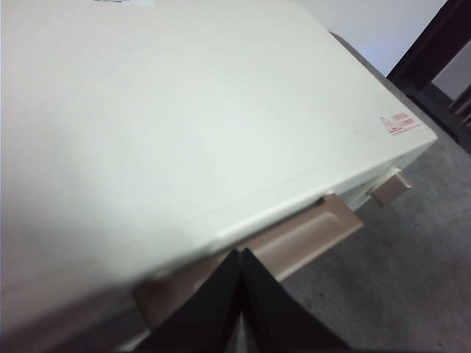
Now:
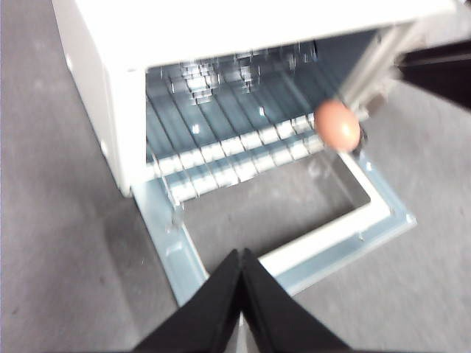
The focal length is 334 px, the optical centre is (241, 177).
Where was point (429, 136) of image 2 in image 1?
[390, 245]
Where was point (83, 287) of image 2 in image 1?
out of view
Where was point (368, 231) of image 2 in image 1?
out of view
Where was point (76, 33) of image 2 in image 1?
out of view
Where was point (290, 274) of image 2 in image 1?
out of view
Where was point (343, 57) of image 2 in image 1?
hidden
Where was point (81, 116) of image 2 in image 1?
out of view
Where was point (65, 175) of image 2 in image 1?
out of view
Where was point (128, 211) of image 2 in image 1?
out of view
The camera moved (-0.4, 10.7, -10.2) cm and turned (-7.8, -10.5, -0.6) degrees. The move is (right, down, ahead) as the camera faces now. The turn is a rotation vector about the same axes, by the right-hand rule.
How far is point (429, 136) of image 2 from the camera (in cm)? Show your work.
In image 1: (390, 245)
Lens distortion: small
Corrected for the turn = (390, 245) rotated by (7.8, 10.5, 0.6) degrees = (466, 205)
Disparity in y = 205 - 136 = 69 px
Pixels from centre = 205 - 177 = 28 px
Depth = (focal length * move down - pixels from centre * move ahead) / disparity = (334 * 10.7 - 28 * (-10.2)) / 69 = (3573.8 - (-285.6)) / 69 = 3859.4 / 69 = 55.9 cm
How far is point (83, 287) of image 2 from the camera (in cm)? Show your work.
In image 1: out of view, so can't triangulate
Depth by eye ~ 32.1 cm
